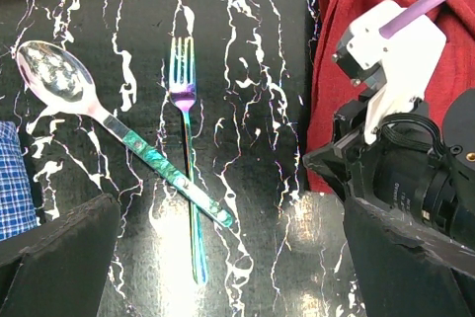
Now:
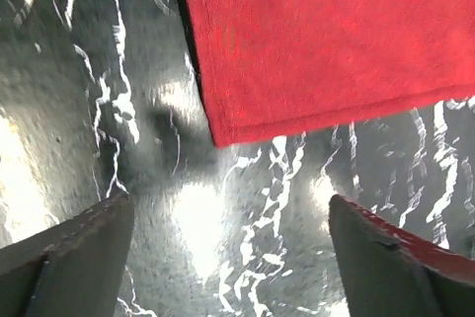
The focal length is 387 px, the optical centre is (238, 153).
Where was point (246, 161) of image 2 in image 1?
hidden
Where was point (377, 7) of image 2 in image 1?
hidden
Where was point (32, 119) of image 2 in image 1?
[249, 198]
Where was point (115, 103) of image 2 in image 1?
[290, 194]
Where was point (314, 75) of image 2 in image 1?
hidden
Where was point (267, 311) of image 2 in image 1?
out of view
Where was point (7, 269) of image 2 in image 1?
on the gripper
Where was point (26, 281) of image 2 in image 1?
on the gripper
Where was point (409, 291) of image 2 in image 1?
on the gripper
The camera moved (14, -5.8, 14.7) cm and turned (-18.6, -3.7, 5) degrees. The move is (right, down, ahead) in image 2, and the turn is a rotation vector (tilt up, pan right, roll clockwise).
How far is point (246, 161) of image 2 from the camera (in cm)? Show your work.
Same point in image 1: hidden, so can't triangulate
Depth by eye ~ 24.2 cm
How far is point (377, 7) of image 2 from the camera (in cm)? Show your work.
Same point in image 1: hidden, so can't triangulate
Depth by eye ~ 25.2 cm
